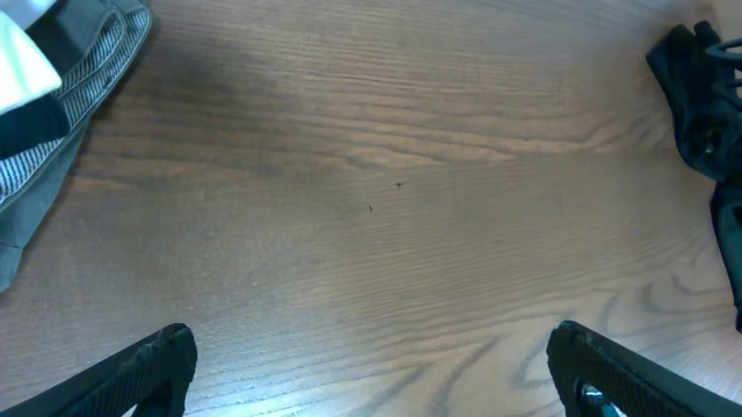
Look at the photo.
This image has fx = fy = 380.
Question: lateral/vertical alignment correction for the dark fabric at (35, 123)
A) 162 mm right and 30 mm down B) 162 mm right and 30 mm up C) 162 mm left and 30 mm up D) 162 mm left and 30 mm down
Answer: C)

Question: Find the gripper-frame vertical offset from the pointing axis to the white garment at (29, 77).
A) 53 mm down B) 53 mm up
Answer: B)

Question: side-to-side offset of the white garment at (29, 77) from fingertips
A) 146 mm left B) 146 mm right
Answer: A)

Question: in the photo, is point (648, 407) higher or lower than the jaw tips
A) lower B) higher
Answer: A)

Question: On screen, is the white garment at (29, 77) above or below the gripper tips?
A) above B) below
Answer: A)

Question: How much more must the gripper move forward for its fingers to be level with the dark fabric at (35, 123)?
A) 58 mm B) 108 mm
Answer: B)

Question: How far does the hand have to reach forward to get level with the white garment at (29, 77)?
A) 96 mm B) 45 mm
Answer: A)

